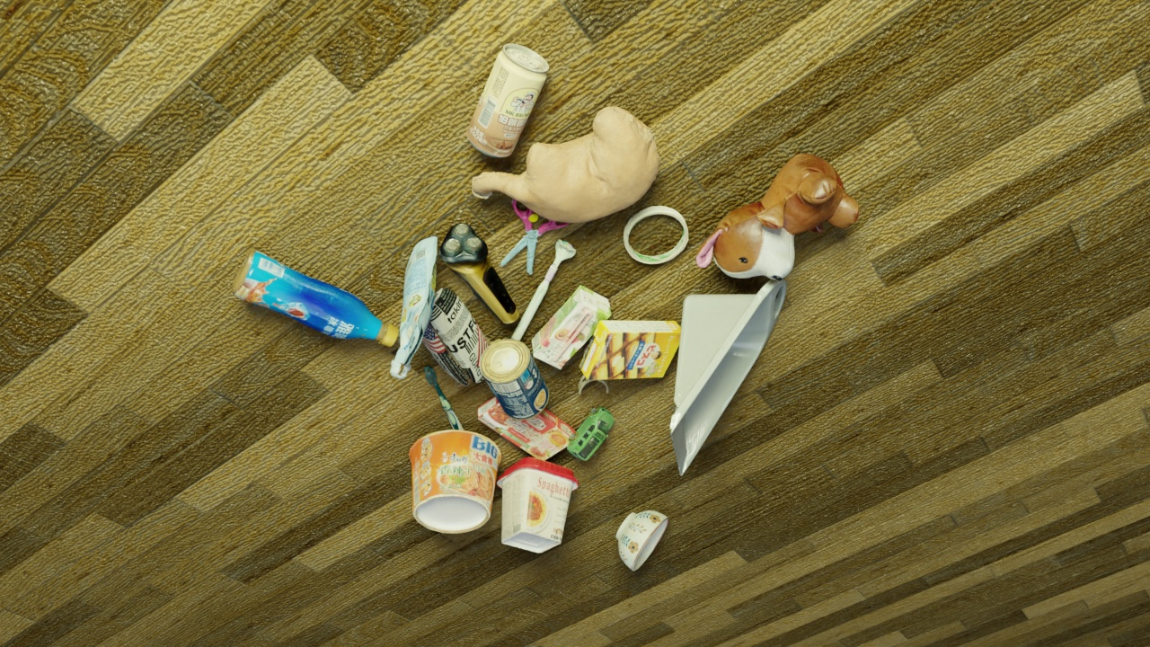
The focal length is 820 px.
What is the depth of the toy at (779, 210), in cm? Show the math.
Edges: (702, 267), (824, 159)
Physical span ≈ 20.7 cm
Apparent span = √((824 - 702)² + (267 - 159)²) = 163 px
Depth = focal length · physical span / apparent span = 820 · 20.7 / 163 = 104.1 cm
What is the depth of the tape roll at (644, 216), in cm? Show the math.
Edges: (622, 235), (688, 235)
Physical span ≈ 8.8 cm
Apparent span = 688 - 622 = 66 px
Depth = focal length · physical span / apparent span = 820 · 8.8 / 66 = 109.3 cm
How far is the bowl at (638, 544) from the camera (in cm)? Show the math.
Edges: (659, 512), (624, 564)
Physical span ≈ 11.4 cm
Apparent span = √((659 - 624)² + (564 - 512)²) = 63 px
Depth = focal length · physical span / apparent span = 820 · 11.4 / 63 = 148.4 cm
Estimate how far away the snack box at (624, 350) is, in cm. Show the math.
Edges: (586, 350), (676, 350)
Physical span ≈ 13.0 cm
Apparent span = 676 - 586 = 90 px
Depth = focal length · physical span / apparent span = 820 · 13.0 / 90 = 118.4 cm
